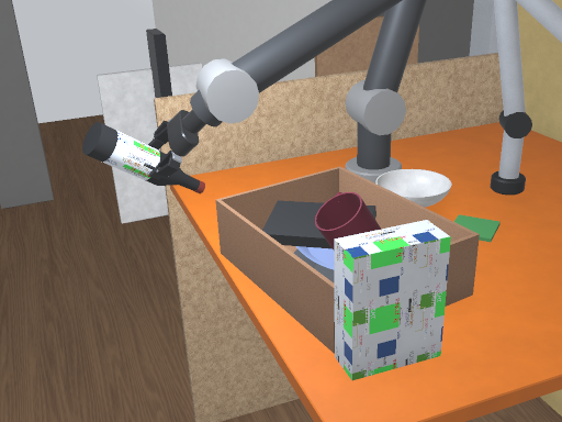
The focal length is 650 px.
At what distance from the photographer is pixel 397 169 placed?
5.277ft

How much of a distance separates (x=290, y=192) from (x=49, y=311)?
1762 millimetres

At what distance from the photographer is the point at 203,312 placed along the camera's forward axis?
190.1 centimetres

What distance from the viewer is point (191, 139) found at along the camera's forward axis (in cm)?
138.9

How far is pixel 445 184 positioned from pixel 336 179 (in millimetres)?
284

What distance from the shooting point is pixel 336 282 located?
0.93m

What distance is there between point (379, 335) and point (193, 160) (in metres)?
0.92

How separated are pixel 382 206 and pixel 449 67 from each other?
2.541ft

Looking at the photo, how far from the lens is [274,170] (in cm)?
172.7

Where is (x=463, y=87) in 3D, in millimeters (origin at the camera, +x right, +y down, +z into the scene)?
(543, -367, 1932)

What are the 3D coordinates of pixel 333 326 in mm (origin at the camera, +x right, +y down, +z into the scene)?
(80, 177, 984)

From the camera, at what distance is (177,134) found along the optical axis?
1.39 metres

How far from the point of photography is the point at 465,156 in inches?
69.53

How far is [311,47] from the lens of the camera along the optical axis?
1.37 meters

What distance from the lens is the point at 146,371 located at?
233.2 centimetres

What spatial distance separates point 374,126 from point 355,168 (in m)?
0.13

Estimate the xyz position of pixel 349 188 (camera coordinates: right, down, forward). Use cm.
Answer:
(14.6, -4.8, 137.9)
